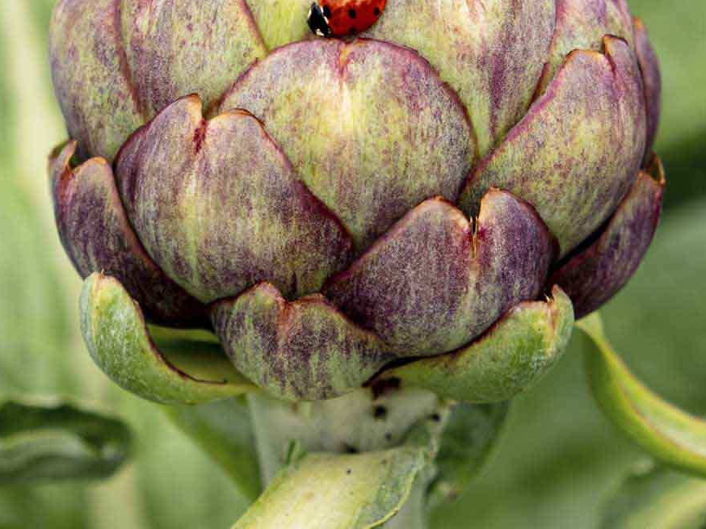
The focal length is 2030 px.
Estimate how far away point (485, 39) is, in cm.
18.5
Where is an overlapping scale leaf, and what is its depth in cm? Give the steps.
Position in the image: (361, 126)
Edges: (254, 68), (460, 181)
Span in pixels = √((460 − 254)² + (181 − 68)²) = 235 px
Physical span ≈ 2.1 cm
Distance from the camera = focal length × physical span / span in pixels = 2030 × 2.1 / 235 = 18.1 cm
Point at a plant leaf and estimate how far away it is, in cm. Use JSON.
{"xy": [671, 422], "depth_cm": 21.2}
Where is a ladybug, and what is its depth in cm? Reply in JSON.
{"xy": [347, 6], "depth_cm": 18.0}
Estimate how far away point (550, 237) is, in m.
0.19
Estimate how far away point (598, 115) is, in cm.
18.9
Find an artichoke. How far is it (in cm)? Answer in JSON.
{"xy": [370, 126], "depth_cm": 18.1}
